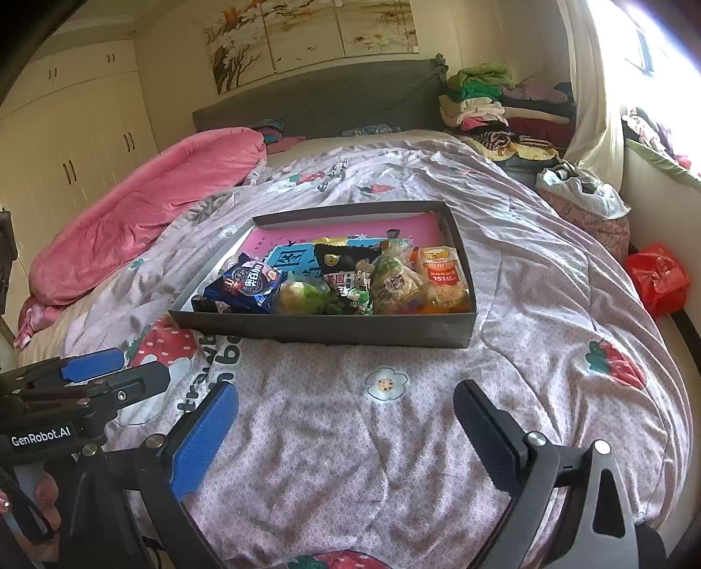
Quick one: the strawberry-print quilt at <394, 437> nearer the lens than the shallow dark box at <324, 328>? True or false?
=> true
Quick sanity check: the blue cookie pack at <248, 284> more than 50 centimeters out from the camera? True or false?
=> false
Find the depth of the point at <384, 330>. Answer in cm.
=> approx. 20.4 centimeters
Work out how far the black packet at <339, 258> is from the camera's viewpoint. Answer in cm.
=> approx. 20.6 centimeters
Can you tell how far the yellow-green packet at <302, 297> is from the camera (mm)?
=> approx. 230 millimeters
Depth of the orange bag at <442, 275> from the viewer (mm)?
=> approx. 225 millimeters
